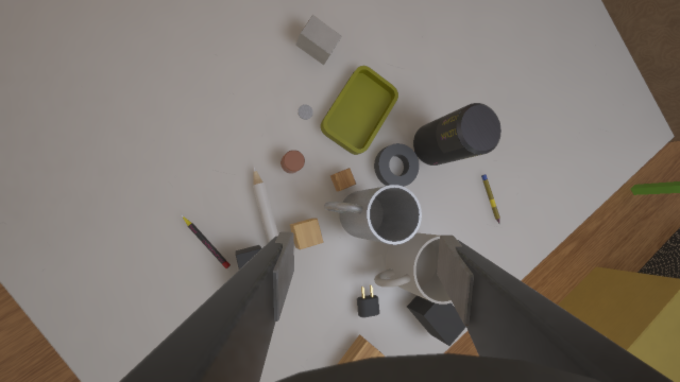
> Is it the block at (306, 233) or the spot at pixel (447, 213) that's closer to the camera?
The block at (306, 233).
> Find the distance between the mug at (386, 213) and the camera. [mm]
Roughly 539 millimeters.
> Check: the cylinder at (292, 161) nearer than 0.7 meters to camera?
Yes.
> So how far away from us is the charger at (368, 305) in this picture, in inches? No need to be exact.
Roughly 20 inches.
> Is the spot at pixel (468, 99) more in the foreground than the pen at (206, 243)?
No.
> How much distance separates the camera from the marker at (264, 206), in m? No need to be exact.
Roughly 0.49 meters.
